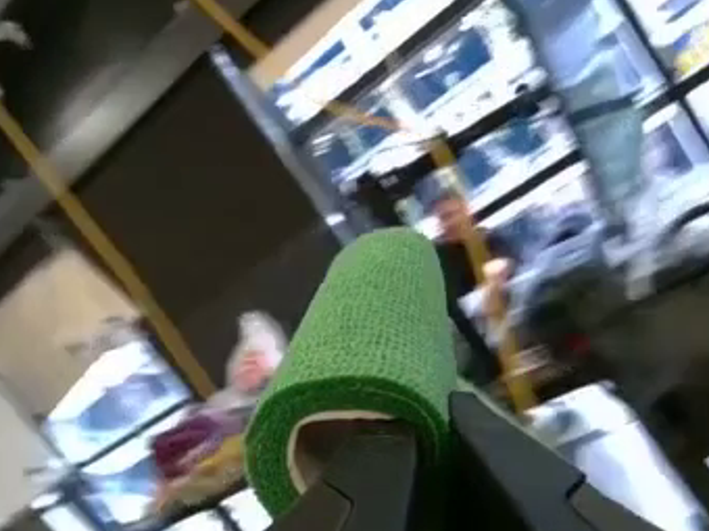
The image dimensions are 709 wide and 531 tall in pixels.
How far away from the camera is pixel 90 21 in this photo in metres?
3.583

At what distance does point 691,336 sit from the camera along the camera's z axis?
1.017 feet

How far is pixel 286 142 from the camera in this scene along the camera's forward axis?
11.444 ft

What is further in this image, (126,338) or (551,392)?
(126,338)

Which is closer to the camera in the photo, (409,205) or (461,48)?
(409,205)

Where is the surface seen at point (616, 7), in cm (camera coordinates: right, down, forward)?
(114.7, -112.9, 301.3)

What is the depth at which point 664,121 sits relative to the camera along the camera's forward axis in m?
3.065

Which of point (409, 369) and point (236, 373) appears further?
point (236, 373)

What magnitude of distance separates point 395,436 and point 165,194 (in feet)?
12.466

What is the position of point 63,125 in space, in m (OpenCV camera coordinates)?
(-1.607, -0.765, 3.787)

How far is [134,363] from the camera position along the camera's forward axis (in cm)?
405.9

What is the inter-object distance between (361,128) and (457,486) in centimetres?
337.6

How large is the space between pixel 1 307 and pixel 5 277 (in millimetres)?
209

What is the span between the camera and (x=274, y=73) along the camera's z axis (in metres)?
3.441

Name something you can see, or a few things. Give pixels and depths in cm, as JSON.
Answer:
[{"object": "small roll", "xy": [355, 359], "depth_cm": 10.0}]

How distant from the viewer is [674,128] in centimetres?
305.2

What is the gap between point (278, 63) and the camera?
3.421 meters

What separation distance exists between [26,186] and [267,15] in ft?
5.663
